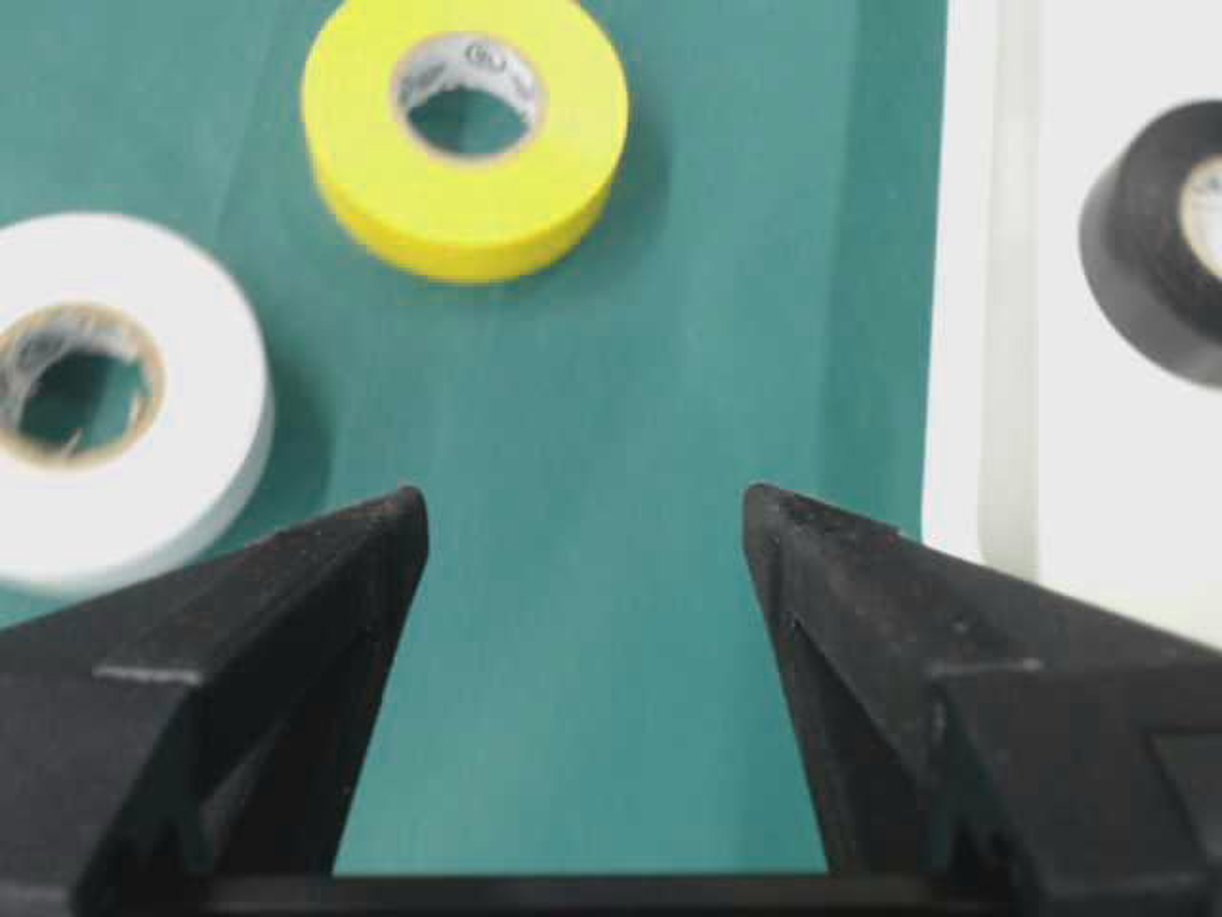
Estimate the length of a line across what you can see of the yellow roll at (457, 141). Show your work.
Real size: about 7.2 cm
Endpoints: (308, 141), (625, 141)
Size in pixels = 625 - 308 = 317 px
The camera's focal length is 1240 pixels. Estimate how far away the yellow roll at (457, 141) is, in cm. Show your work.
Distance from the camera = focal length * real size / size in pixels = 1240 * 7.2 / 317 = 28.2 cm
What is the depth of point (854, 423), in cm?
29.5
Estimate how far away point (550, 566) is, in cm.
27.4
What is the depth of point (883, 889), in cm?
8.6
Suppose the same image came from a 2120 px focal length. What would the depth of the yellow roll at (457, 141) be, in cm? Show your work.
Distance from the camera = focal length * real size / size in pixels = 2120 * 7.2 / 317 = 48.2 cm
